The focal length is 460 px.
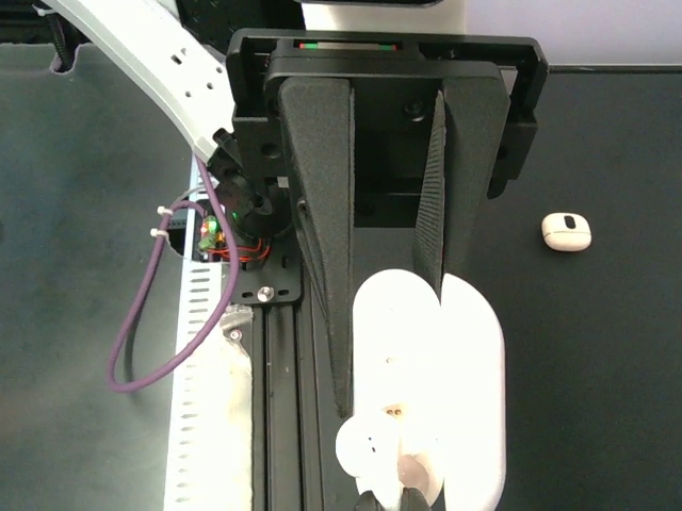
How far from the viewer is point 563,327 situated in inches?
18.24

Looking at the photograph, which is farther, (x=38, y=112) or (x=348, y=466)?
(x=38, y=112)

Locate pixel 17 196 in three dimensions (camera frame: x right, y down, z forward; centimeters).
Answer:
(-34.6, -6.4, 52.2)

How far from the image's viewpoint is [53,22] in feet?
1.967

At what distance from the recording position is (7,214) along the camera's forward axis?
511mm

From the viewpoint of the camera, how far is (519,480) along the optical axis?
1.296 feet

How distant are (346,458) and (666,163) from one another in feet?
2.141

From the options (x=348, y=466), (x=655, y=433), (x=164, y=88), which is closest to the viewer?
(x=348, y=466)

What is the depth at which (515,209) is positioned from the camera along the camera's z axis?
20.99 inches

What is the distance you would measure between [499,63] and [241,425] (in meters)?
0.370

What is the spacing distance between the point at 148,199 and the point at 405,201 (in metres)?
0.430

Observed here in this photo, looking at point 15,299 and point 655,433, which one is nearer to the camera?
point 655,433

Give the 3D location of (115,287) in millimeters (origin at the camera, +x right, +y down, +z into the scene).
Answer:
(-221, 32, 474)

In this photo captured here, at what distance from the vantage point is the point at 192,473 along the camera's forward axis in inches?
15.58

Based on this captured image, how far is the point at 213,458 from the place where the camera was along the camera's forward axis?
1.314ft

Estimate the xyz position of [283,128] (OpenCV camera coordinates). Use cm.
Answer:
(-1.6, -3.6, 13.2)

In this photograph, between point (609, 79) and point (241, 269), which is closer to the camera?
point (241, 269)

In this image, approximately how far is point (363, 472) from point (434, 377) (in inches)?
1.17

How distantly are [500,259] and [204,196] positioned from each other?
1.110 ft

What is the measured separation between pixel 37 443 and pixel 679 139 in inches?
31.83

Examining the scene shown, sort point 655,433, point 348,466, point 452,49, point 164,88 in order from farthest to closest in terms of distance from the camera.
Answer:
point 655,433 > point 164,88 > point 452,49 > point 348,466

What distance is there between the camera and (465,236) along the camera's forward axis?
12.5 centimetres

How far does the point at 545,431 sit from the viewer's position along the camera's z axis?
0.414m
